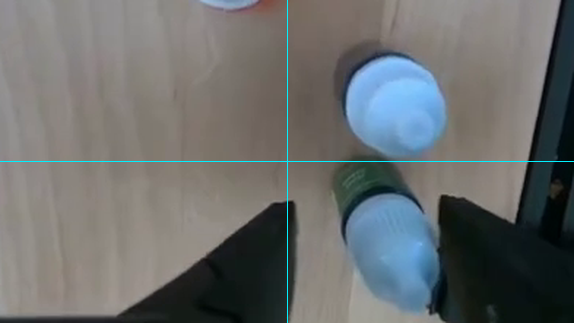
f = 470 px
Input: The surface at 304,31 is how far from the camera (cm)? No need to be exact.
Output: 11
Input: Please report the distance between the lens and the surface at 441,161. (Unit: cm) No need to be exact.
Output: 12
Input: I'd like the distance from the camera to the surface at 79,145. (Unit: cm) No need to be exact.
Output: 12
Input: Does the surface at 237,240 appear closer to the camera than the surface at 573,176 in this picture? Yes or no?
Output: Yes.
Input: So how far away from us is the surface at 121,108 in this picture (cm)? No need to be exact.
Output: 11
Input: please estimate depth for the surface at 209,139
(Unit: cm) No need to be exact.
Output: 12
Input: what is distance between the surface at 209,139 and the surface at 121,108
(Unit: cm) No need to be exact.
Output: 2
